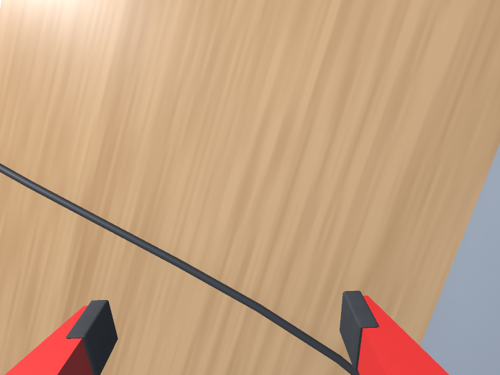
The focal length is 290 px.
Operator question: how far should I jog the arm left/right and up/down to center on the spot at (67,30)? Answer in cm. A rough figure will do. Digits only. Use signs: + is left and down.
(+7, -10)
What two moves in the plane at right angles to the fingers would put the TCP in line with the spot at (124,53)? Answer in cm. A rough figure will do. Digits only. Positive means left and down.
(+4, -9)
What left-right shift would put the TCP in line with the spot at (298,7)? Answer in cm. A rough figure will do. Digits only. Count left as positive.
-3
